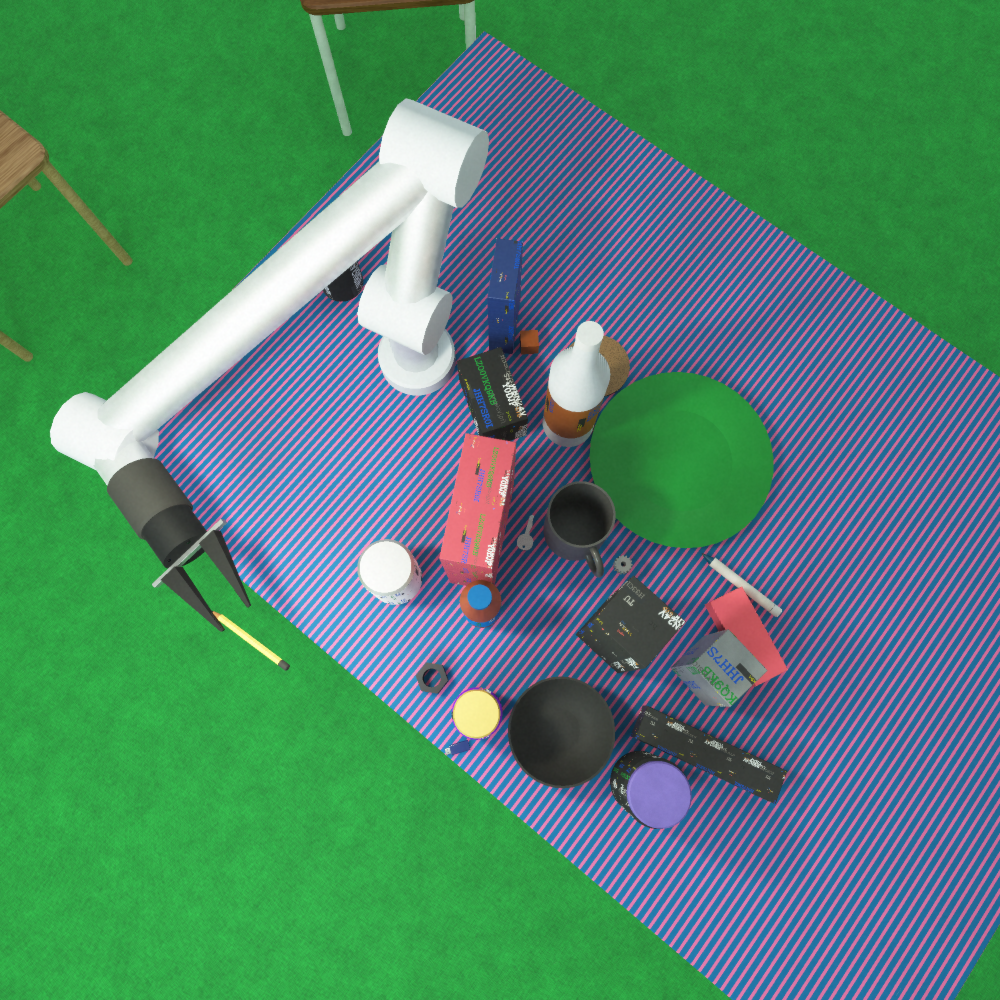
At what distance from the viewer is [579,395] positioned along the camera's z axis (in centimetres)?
98.2

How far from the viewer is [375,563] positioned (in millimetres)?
1020

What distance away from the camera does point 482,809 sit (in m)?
1.909

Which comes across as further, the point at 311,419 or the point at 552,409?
the point at 311,419

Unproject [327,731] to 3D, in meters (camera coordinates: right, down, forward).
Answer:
(-0.424, 0.569, 1.952)

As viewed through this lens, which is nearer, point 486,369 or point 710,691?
point 710,691

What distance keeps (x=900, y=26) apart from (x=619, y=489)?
2.214 m

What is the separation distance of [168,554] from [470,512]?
372mm

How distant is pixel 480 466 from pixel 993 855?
0.844 metres

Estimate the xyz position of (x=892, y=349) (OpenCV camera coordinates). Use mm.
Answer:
(598, -229, 1208)

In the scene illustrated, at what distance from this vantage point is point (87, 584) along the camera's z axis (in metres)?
2.039

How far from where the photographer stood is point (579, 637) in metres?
1.099

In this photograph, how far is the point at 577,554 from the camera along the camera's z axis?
108.1cm

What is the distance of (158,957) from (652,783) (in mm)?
1512

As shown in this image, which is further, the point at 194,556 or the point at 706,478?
the point at 706,478

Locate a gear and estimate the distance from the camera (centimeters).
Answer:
[621, 568], 111.3 centimeters

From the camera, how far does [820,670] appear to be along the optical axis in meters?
1.095

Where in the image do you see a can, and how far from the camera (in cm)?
[389, 571], 101.8 cm

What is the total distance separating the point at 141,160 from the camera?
233.6 centimetres
